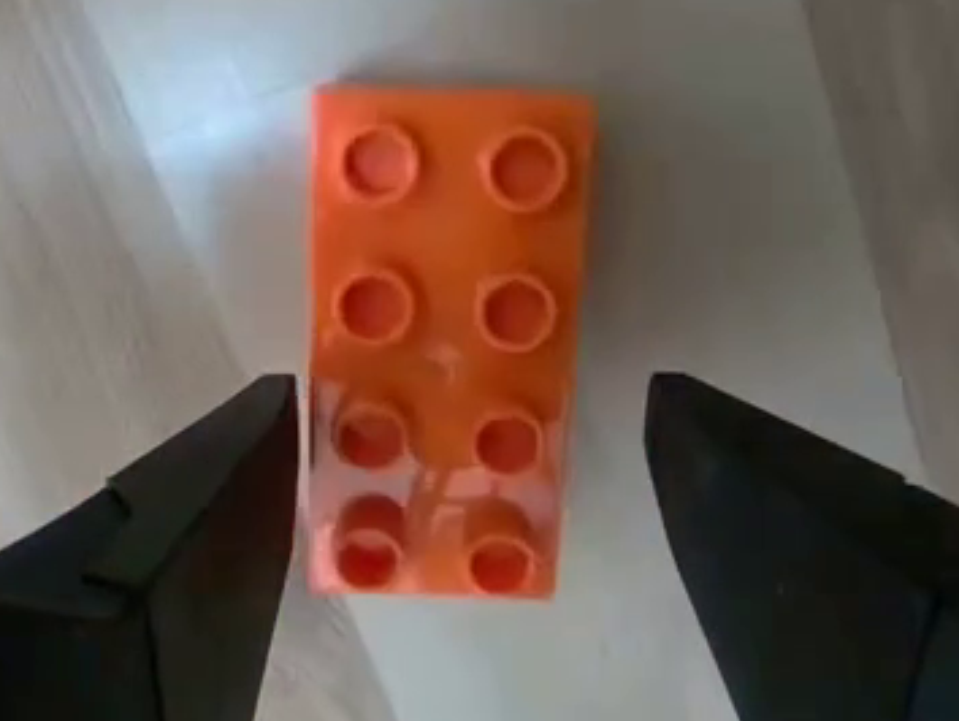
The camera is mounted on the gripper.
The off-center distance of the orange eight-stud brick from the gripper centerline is 3 millimetres to the left.
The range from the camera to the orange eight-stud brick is 106 millimetres.
